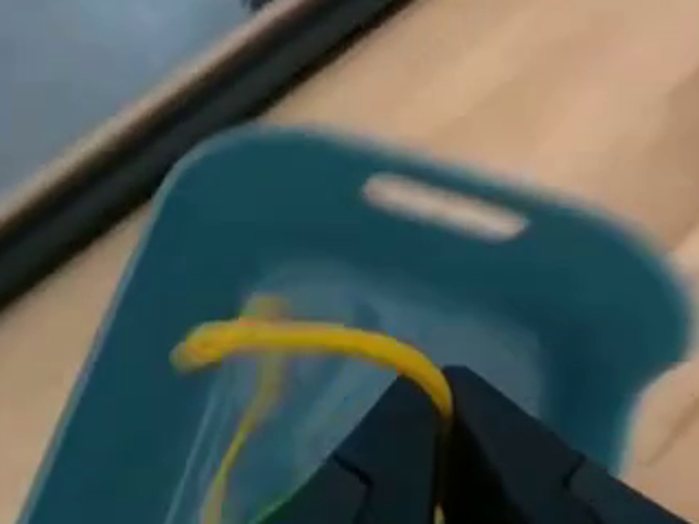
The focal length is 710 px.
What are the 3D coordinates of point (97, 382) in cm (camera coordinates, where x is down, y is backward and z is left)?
(2.8, -16.8, 5.9)

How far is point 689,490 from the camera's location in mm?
236

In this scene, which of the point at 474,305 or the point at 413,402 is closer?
the point at 413,402

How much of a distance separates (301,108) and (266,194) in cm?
7.5

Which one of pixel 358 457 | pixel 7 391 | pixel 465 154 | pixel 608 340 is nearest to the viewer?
pixel 358 457

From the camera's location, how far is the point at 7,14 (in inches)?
43.10

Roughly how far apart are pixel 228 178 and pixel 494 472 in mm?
138

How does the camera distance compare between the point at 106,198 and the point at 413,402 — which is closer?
the point at 413,402

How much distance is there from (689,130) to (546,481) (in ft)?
0.806

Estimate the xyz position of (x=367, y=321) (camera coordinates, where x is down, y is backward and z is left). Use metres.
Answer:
(0.021, -0.250, -0.006)

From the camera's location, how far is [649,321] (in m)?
0.197

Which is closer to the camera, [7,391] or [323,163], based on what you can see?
[323,163]

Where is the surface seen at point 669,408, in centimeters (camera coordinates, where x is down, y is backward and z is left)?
(5.1, -24.3, -11.2)

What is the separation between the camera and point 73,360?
0.249m

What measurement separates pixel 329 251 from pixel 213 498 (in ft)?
0.299

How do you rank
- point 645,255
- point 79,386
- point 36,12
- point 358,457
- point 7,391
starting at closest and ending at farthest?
point 358,457, point 79,386, point 645,255, point 7,391, point 36,12

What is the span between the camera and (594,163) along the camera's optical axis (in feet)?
0.886

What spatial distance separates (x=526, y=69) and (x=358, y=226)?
107 millimetres

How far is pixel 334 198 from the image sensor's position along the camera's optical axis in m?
0.217

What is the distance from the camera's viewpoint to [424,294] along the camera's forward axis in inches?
9.93

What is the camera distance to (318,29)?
27.0 centimetres

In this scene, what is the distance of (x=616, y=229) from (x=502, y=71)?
4.59 inches

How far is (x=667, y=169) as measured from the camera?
26.9 centimetres
